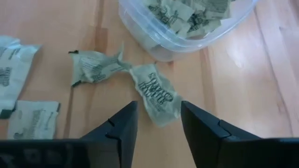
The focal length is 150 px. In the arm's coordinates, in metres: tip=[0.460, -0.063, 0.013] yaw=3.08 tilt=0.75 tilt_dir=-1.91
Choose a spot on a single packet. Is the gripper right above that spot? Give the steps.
Single packet: at (157, 95)
Spot straight below the gripper: (157, 112)
Offset right in the image ≈ 0.000 m
Offset up in the image ≈ 0.015 m
Image right, in the arm's axes = (cos(yaw), sin(yaw)) = (cos(3.08), sin(3.08)) = (-0.998, 0.062)
Image up, in the arm's axes = (-sin(yaw), cos(yaw)) = (-0.062, -0.998)
Move = offset right × image right + offset up × image up = 0.000 × (-0.998, 0.062) + 0.015 × (-0.062, -0.998) = (-0.001, -0.015) m
Target = tip + move = (0.460, -0.063) + (-0.001, -0.015) = (0.459, -0.078) m
Distance to move = √((-0.001)² + (-0.015)²) = 0.015 m
Lined up (within 0.02 m)? 0.015 < 0.02, so yes
